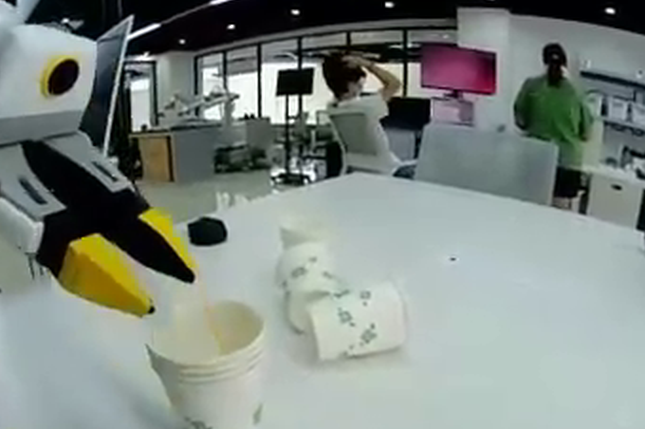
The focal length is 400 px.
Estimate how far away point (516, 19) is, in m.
3.673
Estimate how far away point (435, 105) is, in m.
2.852
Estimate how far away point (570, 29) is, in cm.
335.5
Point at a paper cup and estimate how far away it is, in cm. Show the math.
Location: (355, 323)
Edges: (311, 332), (404, 313)
Span in the image = √((404 - 311)² + (332 - 313)²) = 95 px
True span ≈ 8.3 cm
Depth = focal length · true span / span in the image = 400 · 8.3 / 95 = 34.9 cm
